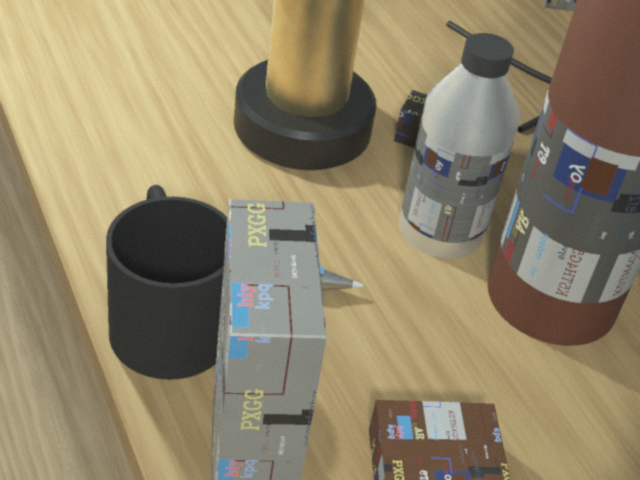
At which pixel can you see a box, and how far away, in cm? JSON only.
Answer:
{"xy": [267, 341], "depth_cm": 43.1}

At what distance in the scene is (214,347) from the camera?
2.034 ft

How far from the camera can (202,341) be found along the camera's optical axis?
607mm

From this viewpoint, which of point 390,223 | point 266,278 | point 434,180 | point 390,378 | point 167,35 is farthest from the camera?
point 167,35

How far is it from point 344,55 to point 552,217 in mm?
205

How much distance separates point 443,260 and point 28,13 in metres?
0.417

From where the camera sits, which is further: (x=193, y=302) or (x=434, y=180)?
(x=434, y=180)

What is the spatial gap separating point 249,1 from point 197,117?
179 mm

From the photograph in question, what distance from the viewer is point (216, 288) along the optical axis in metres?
0.584

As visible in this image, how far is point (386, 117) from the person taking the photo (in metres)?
0.835

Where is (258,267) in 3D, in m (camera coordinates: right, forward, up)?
(-0.026, 0.456, -0.012)

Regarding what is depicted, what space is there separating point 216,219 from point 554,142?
19.9cm

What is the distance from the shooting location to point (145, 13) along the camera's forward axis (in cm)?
90.4

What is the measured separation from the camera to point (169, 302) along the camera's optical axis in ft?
1.887

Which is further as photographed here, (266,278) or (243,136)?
(243,136)

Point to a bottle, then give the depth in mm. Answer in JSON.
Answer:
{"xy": [461, 152], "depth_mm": 662}

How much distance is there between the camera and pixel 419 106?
79.7 cm

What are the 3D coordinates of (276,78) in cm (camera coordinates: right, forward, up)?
(-3.1, 75.7, 11.5)

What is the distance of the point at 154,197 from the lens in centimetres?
63.2
